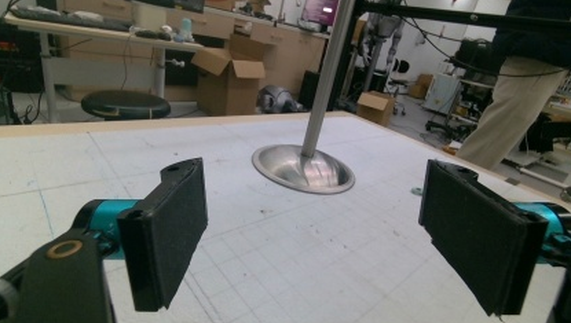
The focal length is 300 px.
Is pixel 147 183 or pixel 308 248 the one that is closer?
pixel 308 248

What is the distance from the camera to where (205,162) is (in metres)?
0.387

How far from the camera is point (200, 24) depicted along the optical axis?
2565 mm

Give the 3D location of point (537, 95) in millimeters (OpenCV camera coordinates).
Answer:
(978, -257, 1153)

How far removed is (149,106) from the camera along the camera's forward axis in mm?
1157

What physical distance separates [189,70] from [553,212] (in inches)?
109.06

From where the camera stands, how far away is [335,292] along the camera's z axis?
0.763 feet

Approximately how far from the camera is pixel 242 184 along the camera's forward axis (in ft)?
1.161

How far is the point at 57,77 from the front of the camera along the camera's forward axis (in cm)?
169.1

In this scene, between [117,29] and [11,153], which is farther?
[117,29]

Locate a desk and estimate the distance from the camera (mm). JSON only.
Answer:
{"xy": [97, 32], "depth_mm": 1340}

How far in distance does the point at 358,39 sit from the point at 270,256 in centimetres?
370.7

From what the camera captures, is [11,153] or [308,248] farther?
[11,153]

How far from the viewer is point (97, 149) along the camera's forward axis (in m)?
0.361

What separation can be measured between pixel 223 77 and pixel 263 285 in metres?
2.241

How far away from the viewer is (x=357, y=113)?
3108mm

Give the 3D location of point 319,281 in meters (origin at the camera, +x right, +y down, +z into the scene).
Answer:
(0.028, 0.096, 0.239)

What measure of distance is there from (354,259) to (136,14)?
5.817 feet
